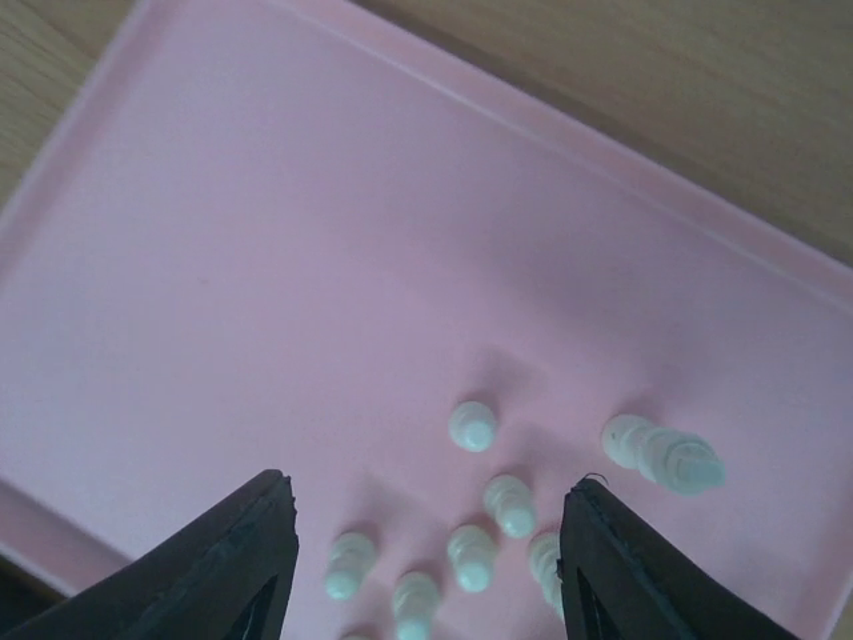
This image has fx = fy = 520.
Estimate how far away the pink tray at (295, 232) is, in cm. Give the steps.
Actual size ≈ 18.3 cm
Edges: (426, 44), (426, 563)
Size in pixels = 563 - 44 = 519 px
Distance from the camera = focal length * actual size / size in pixels = 520 * 18.3 / 519 = 18.3 cm
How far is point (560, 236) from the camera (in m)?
0.187
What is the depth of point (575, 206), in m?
0.188
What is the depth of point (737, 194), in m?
0.189
